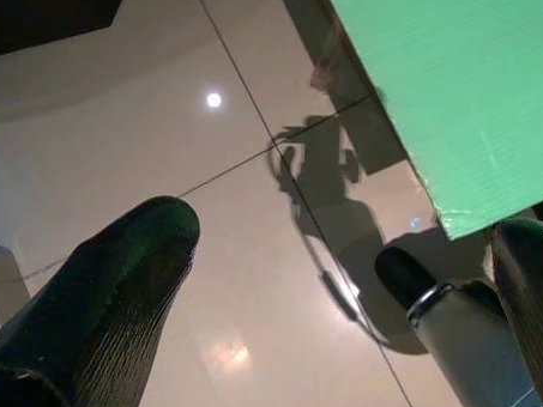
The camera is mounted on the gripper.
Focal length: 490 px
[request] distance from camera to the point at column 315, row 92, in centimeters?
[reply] 78.2 centimeters
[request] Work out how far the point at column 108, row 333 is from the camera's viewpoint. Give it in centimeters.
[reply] 6.8 centimeters
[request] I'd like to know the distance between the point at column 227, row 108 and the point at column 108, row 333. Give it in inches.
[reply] 29.9 inches
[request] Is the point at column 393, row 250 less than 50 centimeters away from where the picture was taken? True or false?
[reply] false
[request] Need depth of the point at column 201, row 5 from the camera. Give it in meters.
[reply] 0.832 meters
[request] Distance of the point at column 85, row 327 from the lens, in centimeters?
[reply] 6.4 centimeters
